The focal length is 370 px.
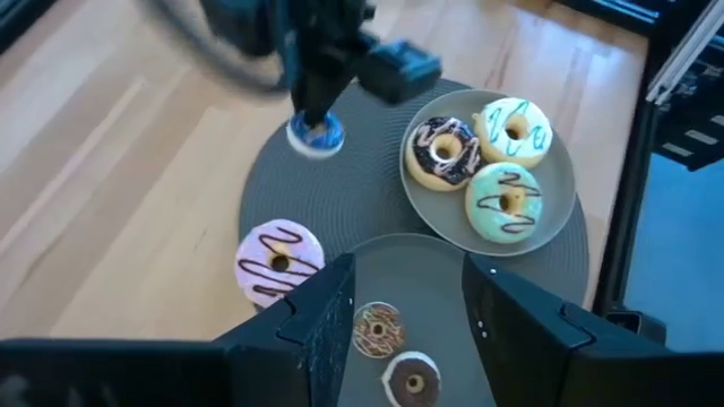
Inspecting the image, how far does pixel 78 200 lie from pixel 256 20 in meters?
0.310

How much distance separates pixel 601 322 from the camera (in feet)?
0.213

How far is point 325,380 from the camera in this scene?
0.070 m

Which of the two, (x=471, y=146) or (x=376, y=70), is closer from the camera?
(x=376, y=70)

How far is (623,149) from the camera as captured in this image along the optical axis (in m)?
0.447

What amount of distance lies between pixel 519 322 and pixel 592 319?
0.49 inches

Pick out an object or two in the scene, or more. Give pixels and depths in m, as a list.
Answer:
- pink iced donut (278, 262): 0.339 m

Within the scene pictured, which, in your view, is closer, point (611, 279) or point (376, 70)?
point (376, 70)

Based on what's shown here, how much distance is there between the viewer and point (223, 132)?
40.9 centimetres

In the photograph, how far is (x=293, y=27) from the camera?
0.694ft

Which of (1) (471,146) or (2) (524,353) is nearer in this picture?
(2) (524,353)

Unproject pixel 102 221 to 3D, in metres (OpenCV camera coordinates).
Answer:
(-0.266, 0.014, 0.367)

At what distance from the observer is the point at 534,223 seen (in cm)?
36.8

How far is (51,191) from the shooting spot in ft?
1.222

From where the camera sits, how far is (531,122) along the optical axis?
0.396m

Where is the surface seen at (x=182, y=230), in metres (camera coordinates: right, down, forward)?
(-0.185, 0.023, 0.370)

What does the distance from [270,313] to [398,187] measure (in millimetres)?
342

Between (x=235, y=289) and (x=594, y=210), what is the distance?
39.9cm
